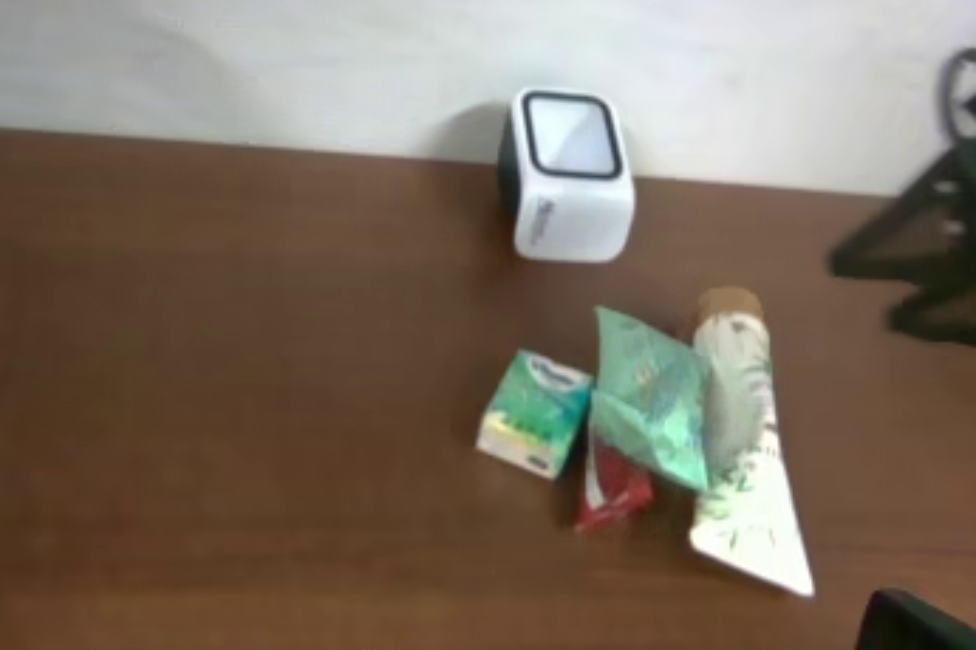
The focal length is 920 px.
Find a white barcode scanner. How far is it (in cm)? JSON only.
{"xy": [564, 168], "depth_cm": 69.2}
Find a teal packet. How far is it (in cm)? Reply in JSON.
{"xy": [652, 374], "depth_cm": 54.0}
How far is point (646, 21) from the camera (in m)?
0.739
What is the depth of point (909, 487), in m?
0.587
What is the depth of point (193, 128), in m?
0.764
